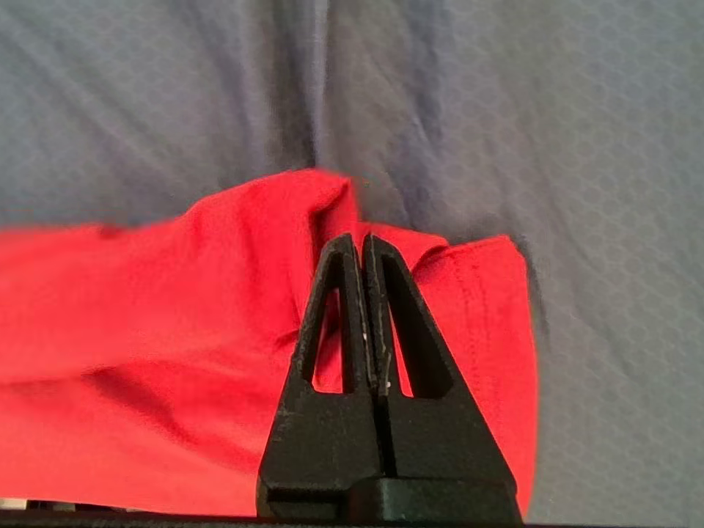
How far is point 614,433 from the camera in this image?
20.3 centimetres

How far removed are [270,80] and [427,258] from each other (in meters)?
0.093

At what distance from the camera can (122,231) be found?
0.620 feet

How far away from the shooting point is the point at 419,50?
186 mm

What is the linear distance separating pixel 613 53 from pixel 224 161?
0.157m

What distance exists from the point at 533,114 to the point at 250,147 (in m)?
0.112

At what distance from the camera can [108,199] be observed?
200 millimetres

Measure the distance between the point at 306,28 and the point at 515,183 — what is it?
0.102 m

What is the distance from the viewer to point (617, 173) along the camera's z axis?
0.190 meters

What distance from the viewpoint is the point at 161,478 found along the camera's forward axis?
19.1cm

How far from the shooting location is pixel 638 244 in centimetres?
19.3

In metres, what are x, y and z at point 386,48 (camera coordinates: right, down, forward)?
(0.013, -0.085, 0.187)

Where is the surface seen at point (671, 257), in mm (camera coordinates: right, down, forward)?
(125, -2, 194)

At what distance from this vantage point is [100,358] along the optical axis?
0.571ft

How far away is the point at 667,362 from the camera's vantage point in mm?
198

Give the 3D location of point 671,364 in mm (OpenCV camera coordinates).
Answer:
(128, 40, 198)

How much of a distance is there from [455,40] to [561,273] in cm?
10.0

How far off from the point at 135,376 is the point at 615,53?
226mm
